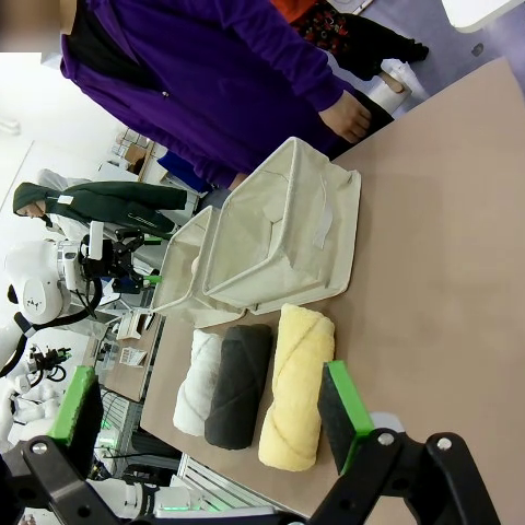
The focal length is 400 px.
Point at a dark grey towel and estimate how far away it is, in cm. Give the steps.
Location: (246, 347)
Endpoints: (225, 447), (251, 326)
Span in the image = sqrt((251 - 225)^2 + (447 - 326)^2) = 124 px
Actual span ≈ 20.9 cm
Distance from the camera = focal length * actual span / span in the image = 400 * 20.9 / 124 = 67.4 cm
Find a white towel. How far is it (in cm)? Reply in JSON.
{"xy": [193, 405], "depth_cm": 74.3}
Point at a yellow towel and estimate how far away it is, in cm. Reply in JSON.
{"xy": [290, 432], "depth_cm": 46.6}
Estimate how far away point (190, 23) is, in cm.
58.4
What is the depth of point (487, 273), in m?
0.352
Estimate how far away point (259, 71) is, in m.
0.667
